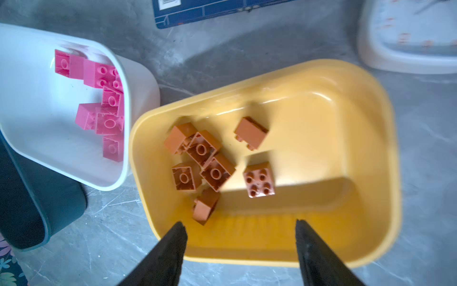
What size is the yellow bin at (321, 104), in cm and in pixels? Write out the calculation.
Physical span ~ 24.2 cm
Edges: (137, 187), (397, 156)
Span in the image = sqrt((397 - 137)**2 + (187 - 156)**2) = 262 px
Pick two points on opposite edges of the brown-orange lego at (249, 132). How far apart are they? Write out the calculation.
Physical span ~ 3.1 cm
Edges: (238, 124), (261, 142)
Span in the image = sqrt((261 - 238)**2 + (142 - 124)**2) = 29 px
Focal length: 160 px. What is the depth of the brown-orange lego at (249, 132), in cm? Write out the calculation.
Distance from the camera = focal length * physical span / span in the image = 160 * 3.1 / 29 = 17.1 cm
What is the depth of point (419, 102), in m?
0.15
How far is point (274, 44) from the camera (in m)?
0.18
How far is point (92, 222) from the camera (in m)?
0.33
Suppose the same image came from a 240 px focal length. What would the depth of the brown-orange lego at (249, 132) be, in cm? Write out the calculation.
Distance from the camera = focal length * physical span / span in the image = 240 * 3.1 / 29 = 25.7 cm
